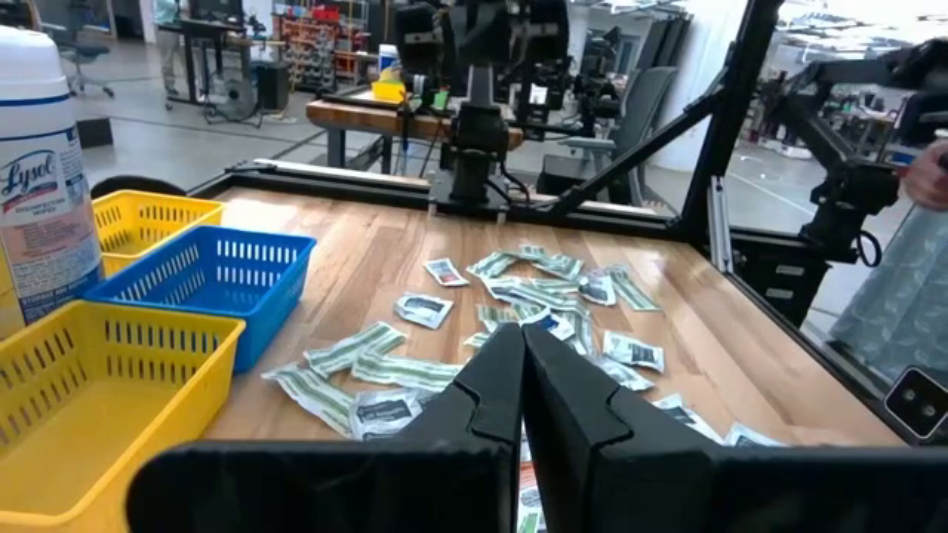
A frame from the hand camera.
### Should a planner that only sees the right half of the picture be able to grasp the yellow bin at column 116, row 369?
no

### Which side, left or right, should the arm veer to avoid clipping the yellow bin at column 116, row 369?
right

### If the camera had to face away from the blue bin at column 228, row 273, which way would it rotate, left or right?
right

